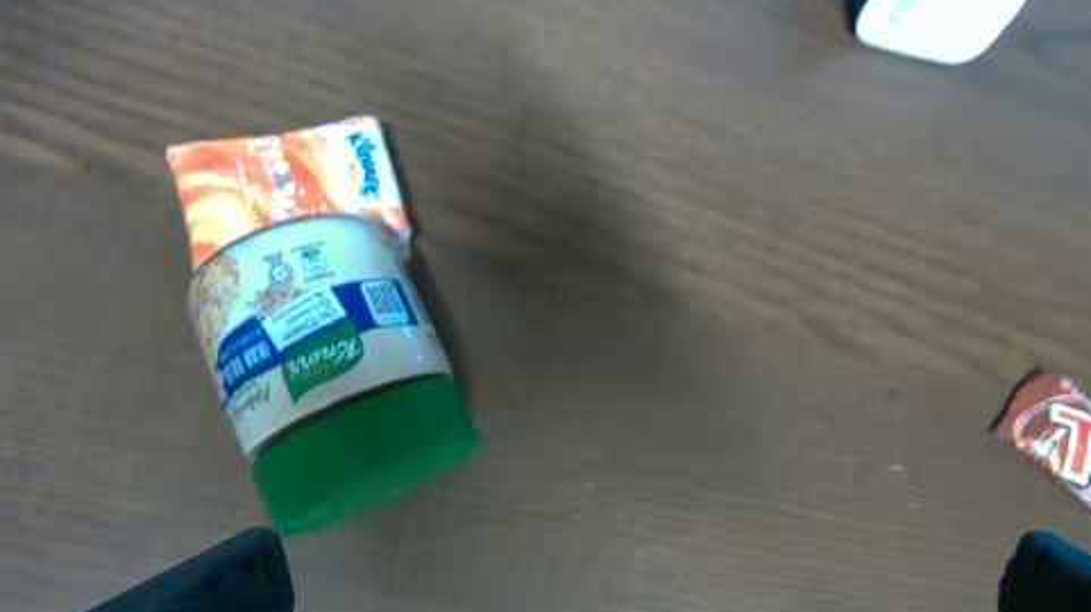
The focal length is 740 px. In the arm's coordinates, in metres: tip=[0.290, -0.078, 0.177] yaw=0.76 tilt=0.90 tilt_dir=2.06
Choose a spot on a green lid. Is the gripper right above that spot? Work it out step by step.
Green lid: at (366, 449)
Going straight down, the gripper lands at: (462, 602)
Offset right in the picture ≈ -0.038 m
Offset up in the picture ≈ 0.039 m
Picture right, in the arm's axes = (cos(yaw), sin(yaw)) = (cos(0.76), sin(0.76)) = (0.725, 0.689)
Picture up, in the arm's axes = (-sin(yaw), cos(yaw)) = (-0.689, 0.725)
Move = offset right · picture right + offset up · picture up = -0.038 · (0.725, 0.689) + 0.039 · (-0.689, 0.725) = (-0.054, 0.002) m
New position = tip + move = (0.290, -0.078) + (-0.054, 0.002) = (0.236, -0.076) m
Length of the move = √((-0.054)² + 0.002²) = 0.054 m
Lined up (within 0.02 m)? 0.054 ≥ 0.02, so no
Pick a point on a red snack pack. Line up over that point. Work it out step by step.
Red snack pack: at (1055, 425)
Going straight down, the gripper lands at: (462, 602)
Offset right in the picture ≈ 0.270 m
Offset up in the picture ≈ 0.083 m
Picture right, in the arm's axes = (cos(yaw), sin(yaw)) = (cos(0.76), sin(0.76)) = (0.725, 0.689)
Picture up, in the arm's axes = (-sin(yaw), cos(yaw)) = (-0.689, 0.725)
Move = offset right · picture right + offset up · picture up = 0.270 · (0.725, 0.689) + 0.083 · (-0.689, 0.725) = (0.139, 0.246) m
New position = tip + move = (0.290, -0.078) + (0.139, 0.246) = (0.429, 0.168) m
Length of the move = √(0.139² + 0.246²) = 0.283 m
Lined up before the move (within 0.02 m)? 0.283 ≥ 0.02, so no
